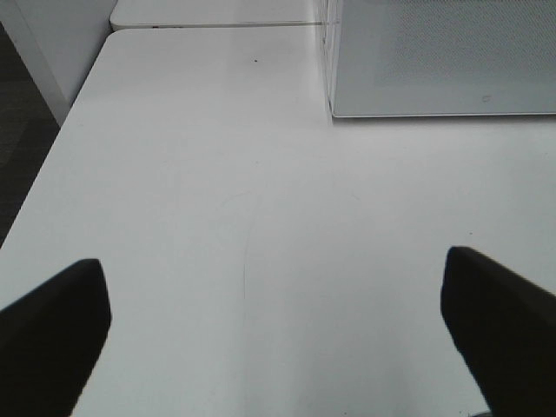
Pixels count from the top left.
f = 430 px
Operator: Say the depth of the spot at [292, 361]. No need to be exact. Write numbers in words.
Robot: thirty-five centimetres
Operator: Would the spot at [338, 380] be farther from the viewpoint than the spot at [425, 82]? Return a boolean.
Robot: false
Operator: What distance is there between the spot at [396, 242] and the spot at [292, 361]? No need to be exact. Write numbers in words.
Robot: fifteen centimetres
Operator: quick check: the spot at [248, 241] or the spot at [149, 400] closer to cam?
Robot: the spot at [149, 400]
Operator: Going by depth from the camera, is the spot at [488, 400] the nearer one relative to the spot at [396, 242]? Return a boolean.
Robot: true
Operator: Checking: how far is the spot at [338, 380] from the spot at [149, 400]? No need to be exact. Write numbers in words.
Robot: fifteen centimetres
